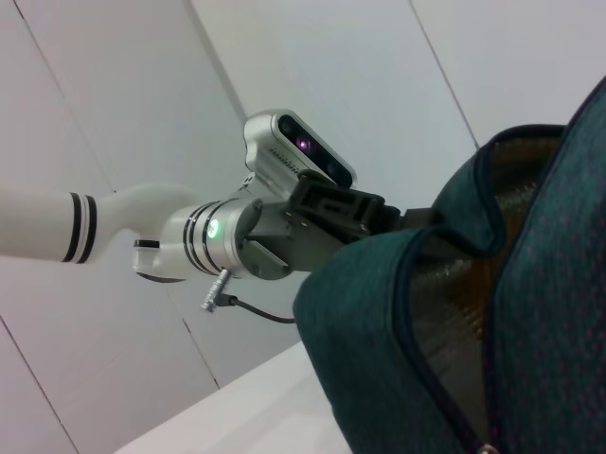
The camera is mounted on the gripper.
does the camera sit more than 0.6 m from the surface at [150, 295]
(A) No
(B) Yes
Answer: B
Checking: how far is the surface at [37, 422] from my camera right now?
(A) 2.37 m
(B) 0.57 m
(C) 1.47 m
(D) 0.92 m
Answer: C
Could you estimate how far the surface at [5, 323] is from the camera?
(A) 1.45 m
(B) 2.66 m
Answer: A
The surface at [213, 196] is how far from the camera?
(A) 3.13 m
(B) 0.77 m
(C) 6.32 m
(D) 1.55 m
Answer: D
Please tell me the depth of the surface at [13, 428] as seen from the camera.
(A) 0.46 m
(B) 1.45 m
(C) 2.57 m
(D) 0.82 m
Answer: B
